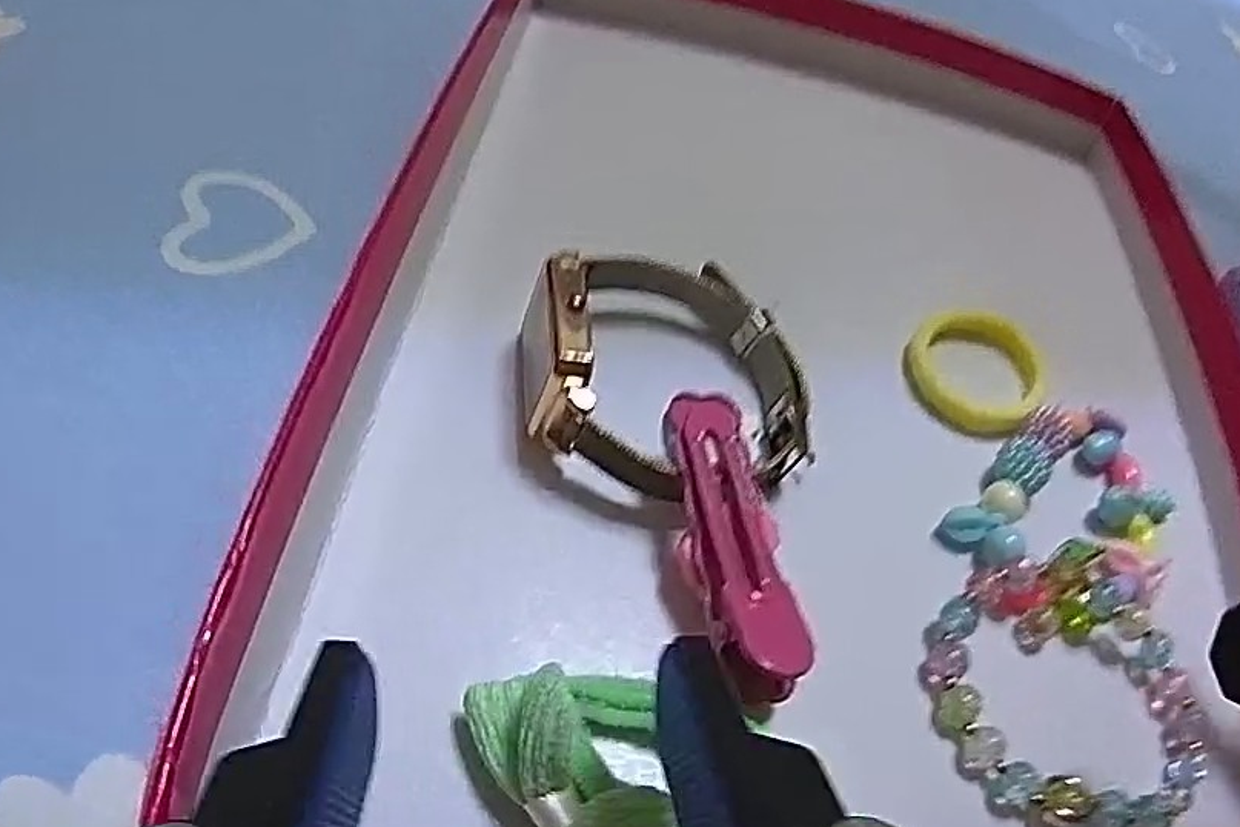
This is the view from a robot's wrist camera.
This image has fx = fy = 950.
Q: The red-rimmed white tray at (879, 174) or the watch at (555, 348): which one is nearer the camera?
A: the watch
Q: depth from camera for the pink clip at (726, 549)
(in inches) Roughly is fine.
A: about 6 in
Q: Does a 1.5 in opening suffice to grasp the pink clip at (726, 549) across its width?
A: yes
